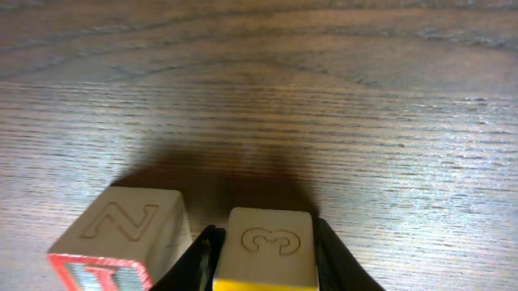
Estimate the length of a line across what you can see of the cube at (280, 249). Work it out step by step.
Actual size: about 2.8 cm
Opposite edges: (222, 249), (313, 249)
Size in pixels = 313 - 222 = 91 px
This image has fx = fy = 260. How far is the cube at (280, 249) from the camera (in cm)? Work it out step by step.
Depth = focal length * actual size / size in pixels = 260 * 2.8 / 91 = 8.0 cm
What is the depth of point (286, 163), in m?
0.089
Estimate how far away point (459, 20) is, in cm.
6.4
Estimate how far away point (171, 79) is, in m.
0.079
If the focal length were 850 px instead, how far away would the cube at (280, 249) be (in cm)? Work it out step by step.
Depth = focal length * actual size / size in pixels = 850 * 2.8 / 91 = 26.2 cm
